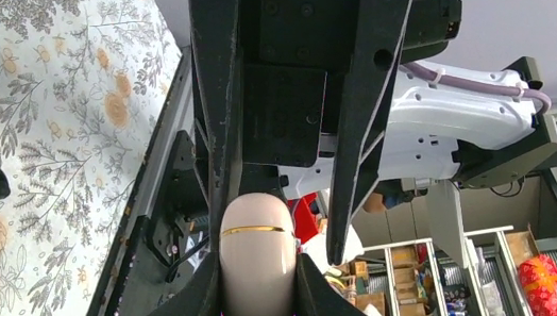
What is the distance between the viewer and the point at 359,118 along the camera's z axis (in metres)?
0.176

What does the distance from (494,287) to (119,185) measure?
4.104 metres

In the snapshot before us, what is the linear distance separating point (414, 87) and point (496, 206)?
4508 millimetres

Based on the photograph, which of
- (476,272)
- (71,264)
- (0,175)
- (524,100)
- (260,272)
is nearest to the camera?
(260,272)

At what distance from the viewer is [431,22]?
27.2cm

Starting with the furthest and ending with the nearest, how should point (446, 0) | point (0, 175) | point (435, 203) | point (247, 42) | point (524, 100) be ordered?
point (435, 203) > point (524, 100) > point (0, 175) > point (446, 0) > point (247, 42)

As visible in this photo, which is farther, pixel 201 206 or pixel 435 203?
pixel 435 203

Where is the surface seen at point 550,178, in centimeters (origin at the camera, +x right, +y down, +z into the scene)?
(262.8, 20.1, 444.6)

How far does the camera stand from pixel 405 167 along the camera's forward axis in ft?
1.623

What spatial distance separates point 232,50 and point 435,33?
150 millimetres

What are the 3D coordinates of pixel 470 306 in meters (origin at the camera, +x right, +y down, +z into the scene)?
(1.653, 1.283, 3.848)

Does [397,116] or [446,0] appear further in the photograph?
[397,116]

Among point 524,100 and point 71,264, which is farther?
point 524,100

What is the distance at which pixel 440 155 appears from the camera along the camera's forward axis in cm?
48.7

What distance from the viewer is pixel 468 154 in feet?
1.585

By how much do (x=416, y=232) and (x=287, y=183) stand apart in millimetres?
4113

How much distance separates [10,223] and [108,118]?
0.594ft

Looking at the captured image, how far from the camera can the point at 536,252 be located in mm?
4056

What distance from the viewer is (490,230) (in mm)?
4310

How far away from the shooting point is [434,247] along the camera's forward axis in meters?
4.277

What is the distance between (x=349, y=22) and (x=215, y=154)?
0.264 ft

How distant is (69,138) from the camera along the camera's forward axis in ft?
1.366

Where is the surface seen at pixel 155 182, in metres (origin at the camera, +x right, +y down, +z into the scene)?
(-0.146, 0.030, 0.540)
